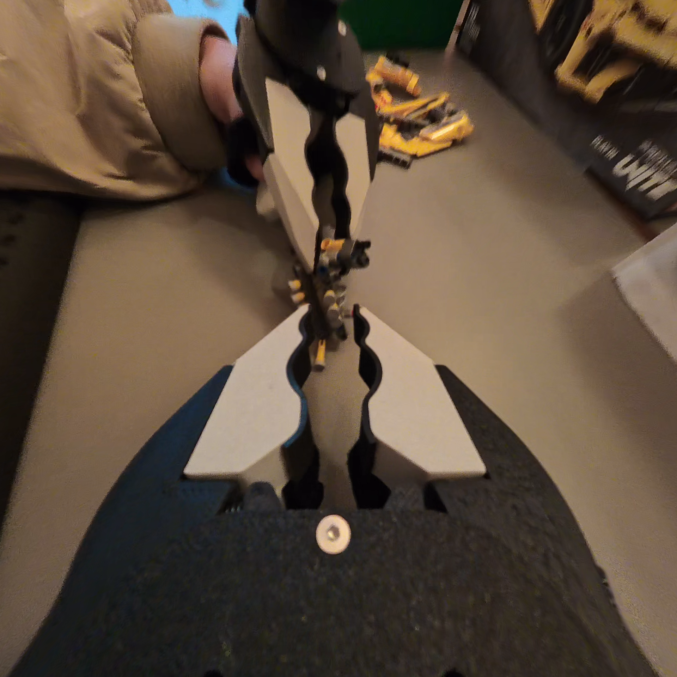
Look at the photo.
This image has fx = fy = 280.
More than 500 mm between the camera and the white page at pixel 652,293? Answer yes or no.
no
What depth does the camera see the small yellow pin at pixel 320,353 at, in mm?
191 mm
Range to the assembly at pixel 329,285, in mm?
177 mm
